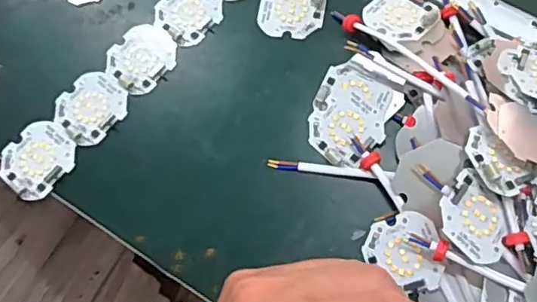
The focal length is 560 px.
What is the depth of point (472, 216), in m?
0.32
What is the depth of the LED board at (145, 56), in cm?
40.2
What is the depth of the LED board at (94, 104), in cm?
39.2
